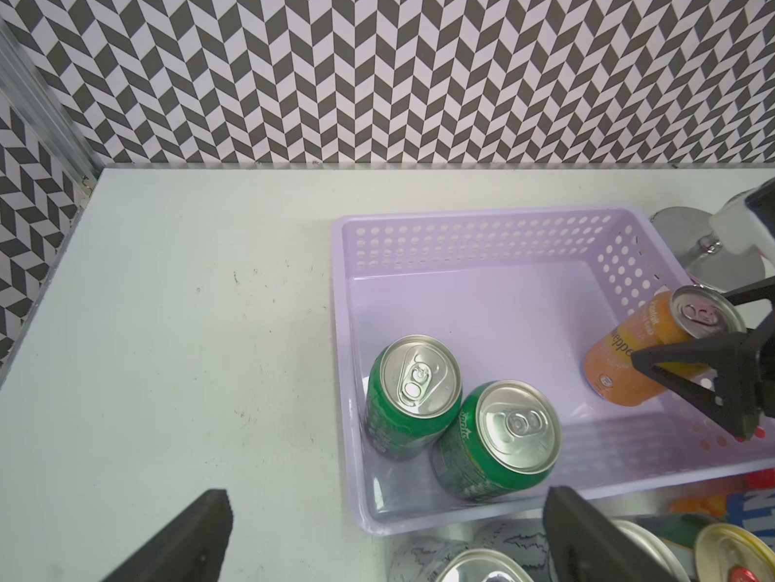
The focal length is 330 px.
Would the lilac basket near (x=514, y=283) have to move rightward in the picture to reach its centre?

no

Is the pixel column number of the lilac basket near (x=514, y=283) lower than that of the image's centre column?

no

